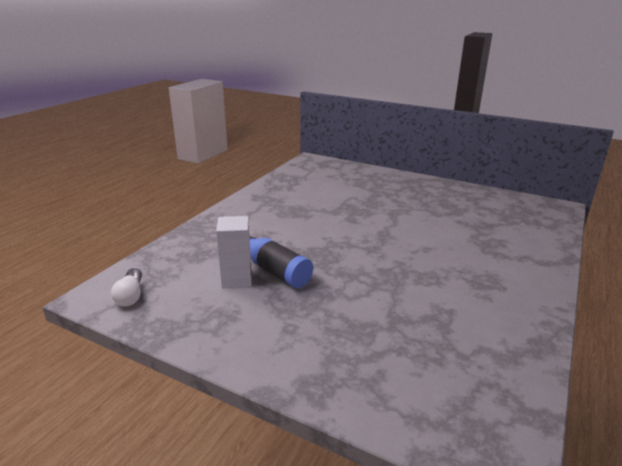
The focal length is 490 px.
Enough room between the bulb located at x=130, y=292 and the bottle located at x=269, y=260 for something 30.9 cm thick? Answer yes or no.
no
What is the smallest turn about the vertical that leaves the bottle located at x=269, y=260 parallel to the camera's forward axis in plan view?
45 deg
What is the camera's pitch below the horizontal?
28 deg
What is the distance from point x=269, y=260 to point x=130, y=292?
22.5 cm
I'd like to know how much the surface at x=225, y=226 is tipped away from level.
2 deg
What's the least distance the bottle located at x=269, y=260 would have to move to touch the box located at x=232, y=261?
0.5 cm
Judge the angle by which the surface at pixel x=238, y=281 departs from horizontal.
90 deg
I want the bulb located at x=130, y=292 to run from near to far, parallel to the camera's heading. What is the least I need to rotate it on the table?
3 deg
